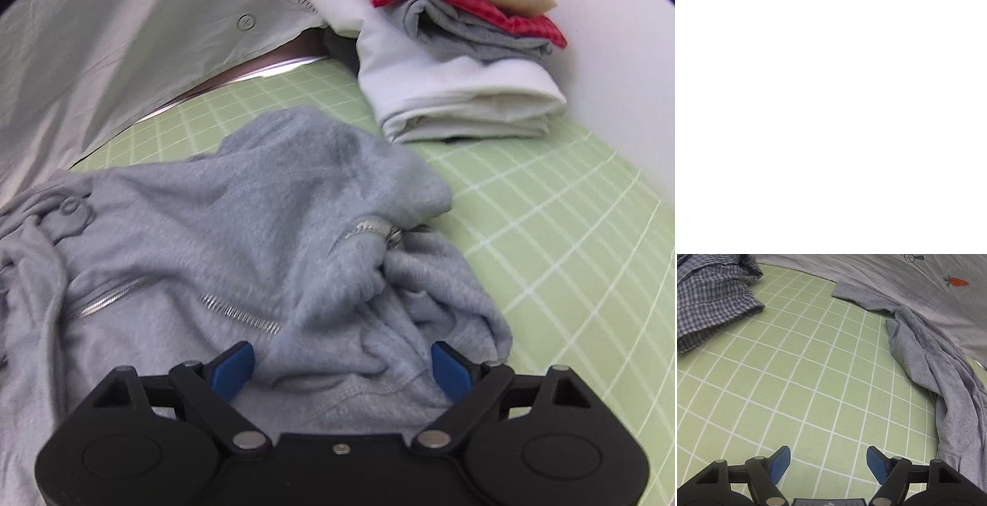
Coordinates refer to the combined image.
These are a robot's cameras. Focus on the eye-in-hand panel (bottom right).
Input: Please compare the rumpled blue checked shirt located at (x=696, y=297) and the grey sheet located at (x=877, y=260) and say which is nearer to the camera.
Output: The rumpled blue checked shirt, by the look of it.
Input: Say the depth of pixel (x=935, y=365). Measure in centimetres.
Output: Approximately 33.4 centimetres.
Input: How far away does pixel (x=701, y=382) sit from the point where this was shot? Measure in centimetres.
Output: The depth is 20.3 centimetres.
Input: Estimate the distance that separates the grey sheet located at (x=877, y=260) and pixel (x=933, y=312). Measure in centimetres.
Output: That's roughly 21.8 centimetres.
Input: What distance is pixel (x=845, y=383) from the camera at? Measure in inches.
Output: Estimated at 10.4 inches.
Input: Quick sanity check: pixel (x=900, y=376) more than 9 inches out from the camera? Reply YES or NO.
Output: YES
